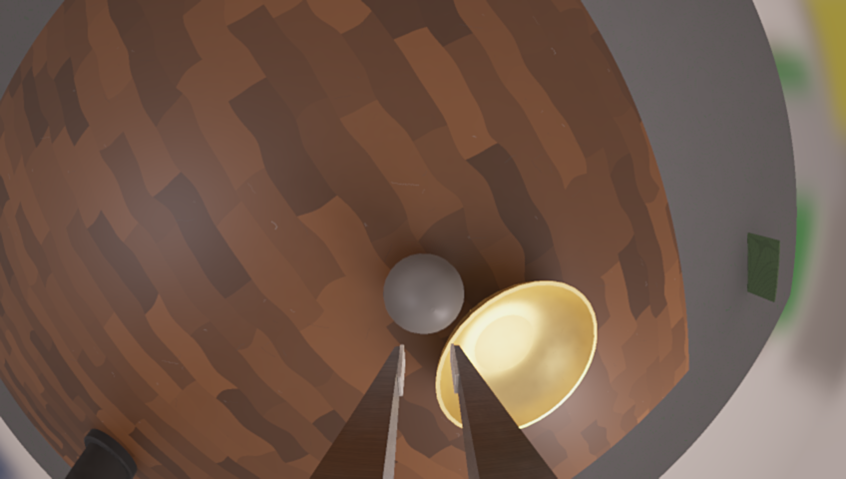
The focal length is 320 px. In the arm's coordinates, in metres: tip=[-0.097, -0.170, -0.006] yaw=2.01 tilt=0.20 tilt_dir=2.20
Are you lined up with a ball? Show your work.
Ball: at (423, 293)
Where the gripper would land: (409, 309)
Error right in the picture ~ 0.010 m
Error up in the picture ~ 0.010 m
Picture right, in the arm's axes = (cos(yaw), sin(yaw)) = (cos(2.01), sin(2.01)) = (-0.425, 0.905)
Picture up, in the arm's axes = (-sin(yaw), cos(yaw)) = (-0.905, -0.425)
Move = error right * picture right + error up * picture up = 0.010 * (-0.425, 0.905) + 0.010 * (-0.905, -0.425) = (-0.013, 0.005) m
New position = tip + move = (-0.097, -0.170) + (-0.013, 0.005) = (-0.110, -0.165) m
Length of the move = sqrt((-0.013)**2 + 0.005**2) = 0.014 m
Lined up (within 0.02 m)? 0.014 < 0.02, so yes
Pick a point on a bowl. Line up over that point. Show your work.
Bowl: at (524, 348)
Where the gripper would land: (409, 309)
Error right in the picture ~ 0.115 m
Error up in the picture ~ -0.082 m
Picture right, in the arm's axes = (cos(yaw), sin(yaw)) = (cos(2.01), sin(2.01)) = (-0.425, 0.905)
Picture up, in the arm's axes = (-sin(yaw), cos(yaw)) = (-0.905, -0.425)
Move = error right * picture right + error up * picture up = 0.115 * (-0.425, 0.905) + (-0.082) * (-0.905, -0.425) = (0.025, 0.139) m
New position = tip + move = (-0.097, -0.170) + (0.025, 0.139) = (-0.072, -0.031) m
Length of the move = sqrt(0.025**2 + 0.139**2) = 0.141 m
Already lined up (within 0.02 m)? 0.141 >= 0.02, so no
